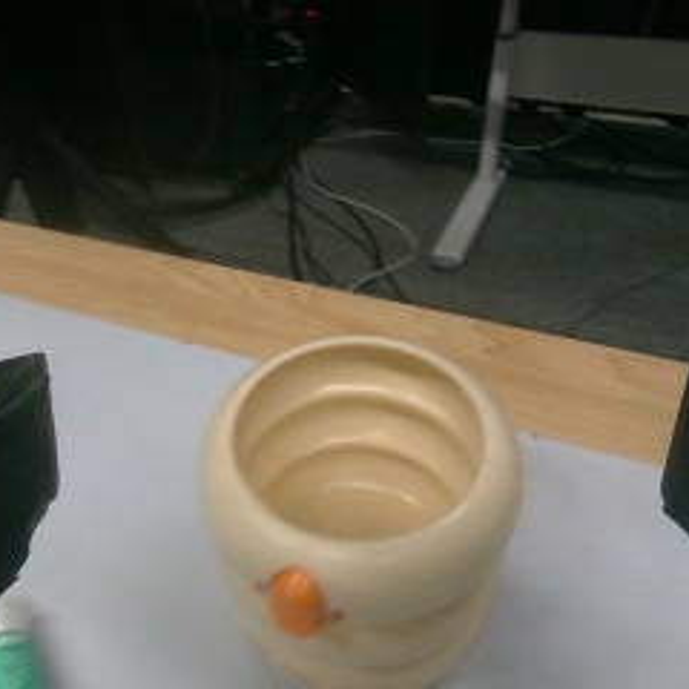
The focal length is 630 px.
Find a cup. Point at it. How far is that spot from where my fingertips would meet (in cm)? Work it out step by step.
Where the fingertips would meet: pixel (344, 380), depth ≈ 11.2 cm
Cup: pixel (366, 477), depth ≈ 26.4 cm
Ahead = object depth − fingertip depth = 26.4 − 11.2 = 15.2 cm
Right of the fingertips ≈ 2.1 cm
Down from the fingertips ≈ 5.0 cm
Straight-line distance = √(ahead² + right² + down²) = √(15.2² + 2.1² + 5.0²) = 16.1 cm
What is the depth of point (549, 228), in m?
1.508
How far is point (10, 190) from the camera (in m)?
1.489
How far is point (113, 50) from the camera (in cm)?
134.2
